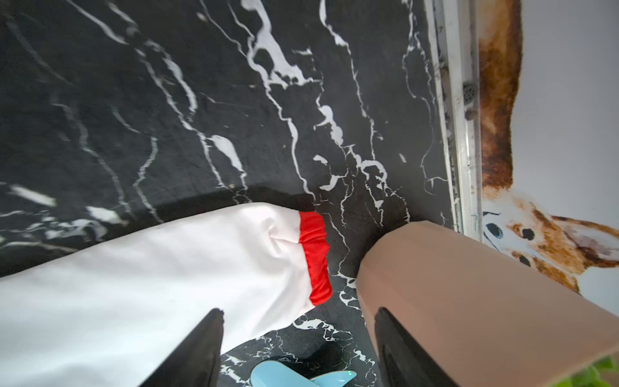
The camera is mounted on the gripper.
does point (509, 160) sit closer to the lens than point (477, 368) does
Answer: No
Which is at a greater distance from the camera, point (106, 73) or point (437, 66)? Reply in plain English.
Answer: It's point (437, 66).
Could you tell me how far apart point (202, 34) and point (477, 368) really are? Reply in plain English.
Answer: Approximately 20.9 cm.
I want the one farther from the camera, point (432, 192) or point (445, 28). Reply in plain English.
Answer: Point (432, 192) is further.
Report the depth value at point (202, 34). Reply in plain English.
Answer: It's about 11.5 cm away.
